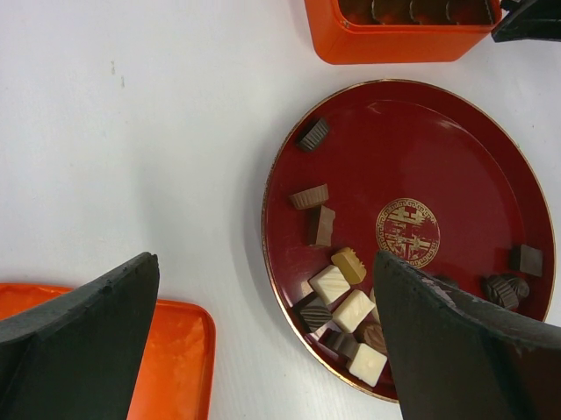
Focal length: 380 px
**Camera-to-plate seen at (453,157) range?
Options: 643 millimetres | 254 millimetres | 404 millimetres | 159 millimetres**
404 millimetres

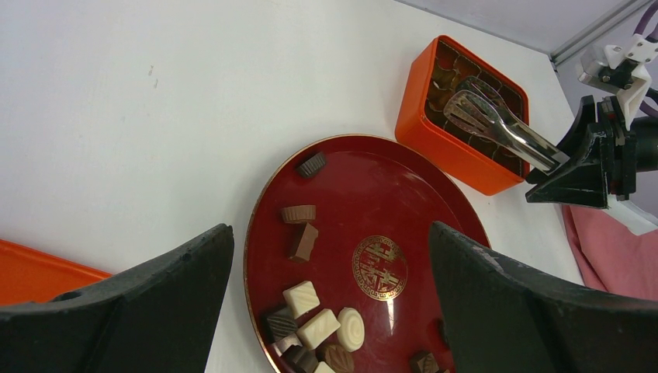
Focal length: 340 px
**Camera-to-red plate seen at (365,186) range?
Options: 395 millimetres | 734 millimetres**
395 millimetres

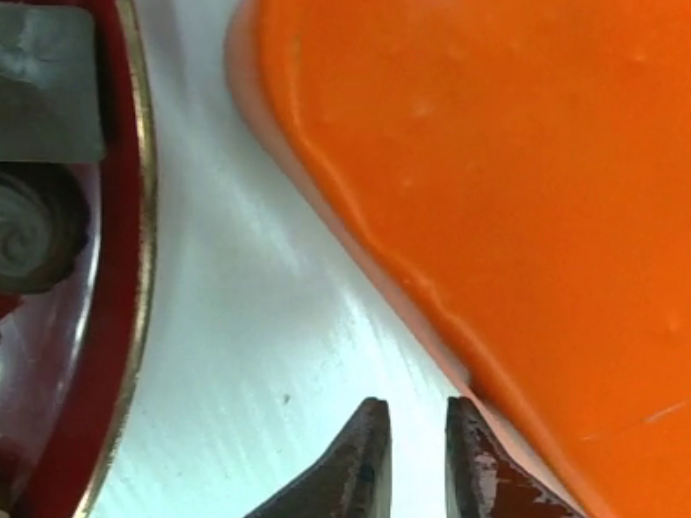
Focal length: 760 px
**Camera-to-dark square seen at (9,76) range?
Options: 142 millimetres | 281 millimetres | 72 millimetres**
142 millimetres

